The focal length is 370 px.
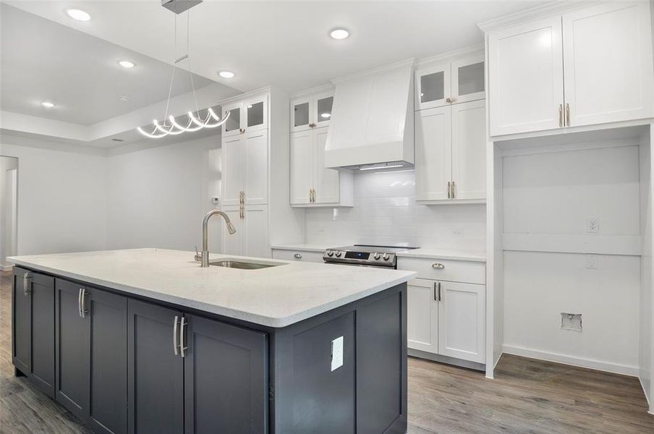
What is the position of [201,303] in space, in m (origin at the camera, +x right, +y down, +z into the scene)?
(-0.46, 0.32, 1.34)

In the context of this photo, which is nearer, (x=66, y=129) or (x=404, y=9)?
(x=404, y=9)

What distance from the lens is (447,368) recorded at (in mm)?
2988

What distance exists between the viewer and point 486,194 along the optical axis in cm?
290

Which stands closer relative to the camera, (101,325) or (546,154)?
(101,325)

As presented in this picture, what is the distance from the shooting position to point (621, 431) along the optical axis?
6.75 feet

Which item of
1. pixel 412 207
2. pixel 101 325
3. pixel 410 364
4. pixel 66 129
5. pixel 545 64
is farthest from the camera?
pixel 66 129

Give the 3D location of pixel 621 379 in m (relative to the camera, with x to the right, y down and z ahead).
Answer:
(2.17, 1.20, 2.71)

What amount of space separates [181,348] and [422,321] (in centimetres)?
218

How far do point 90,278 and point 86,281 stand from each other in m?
0.18

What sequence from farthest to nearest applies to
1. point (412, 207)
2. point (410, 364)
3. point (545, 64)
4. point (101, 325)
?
point (412, 207) → point (410, 364) → point (545, 64) → point (101, 325)

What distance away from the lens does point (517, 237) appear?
3225 millimetres

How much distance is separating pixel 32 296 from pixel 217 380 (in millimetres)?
1957

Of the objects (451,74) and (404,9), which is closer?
(404,9)

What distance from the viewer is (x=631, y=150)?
2.75m

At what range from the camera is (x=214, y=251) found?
18.4ft

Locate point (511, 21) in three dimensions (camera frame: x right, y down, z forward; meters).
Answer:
(1.34, -1.42, 2.66)

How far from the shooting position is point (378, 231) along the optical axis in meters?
4.00

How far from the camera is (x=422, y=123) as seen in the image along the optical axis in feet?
11.2

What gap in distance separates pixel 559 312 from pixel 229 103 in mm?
4090

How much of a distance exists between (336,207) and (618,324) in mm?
2705

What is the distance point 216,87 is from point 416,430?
4.30 metres

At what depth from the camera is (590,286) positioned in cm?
293
